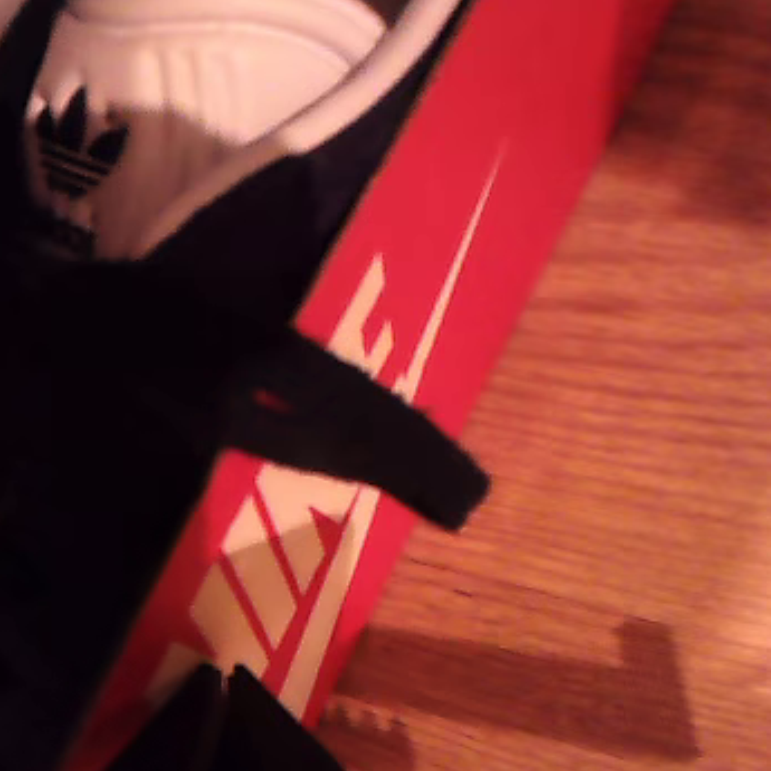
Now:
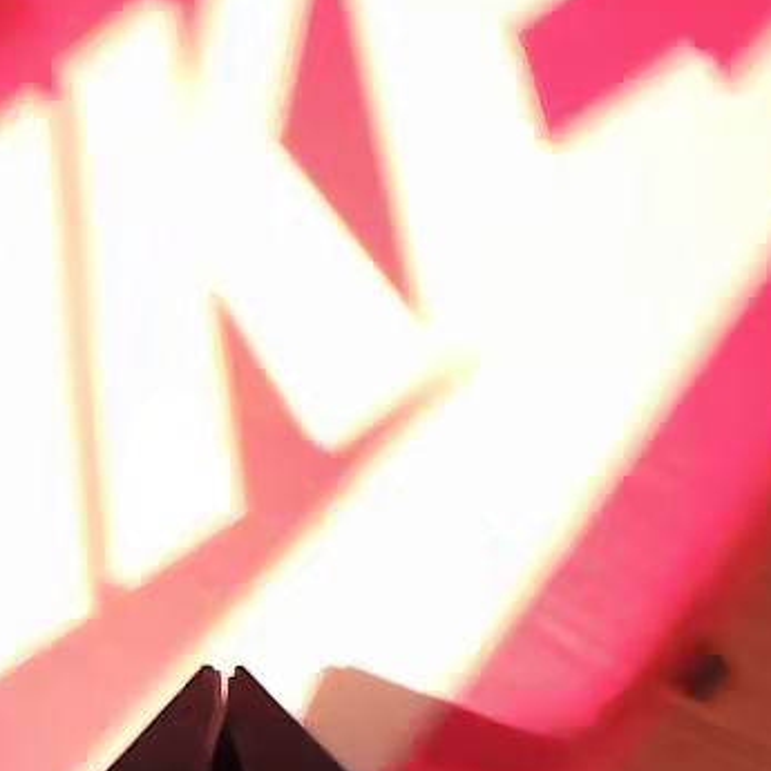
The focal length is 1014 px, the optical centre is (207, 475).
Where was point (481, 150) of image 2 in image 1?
out of view
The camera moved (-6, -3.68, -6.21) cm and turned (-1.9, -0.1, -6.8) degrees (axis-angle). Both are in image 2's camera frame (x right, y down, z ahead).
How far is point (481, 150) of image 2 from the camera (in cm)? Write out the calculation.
In image 1: out of view, so can't triangulate
Estimated depth: about 18.1 cm
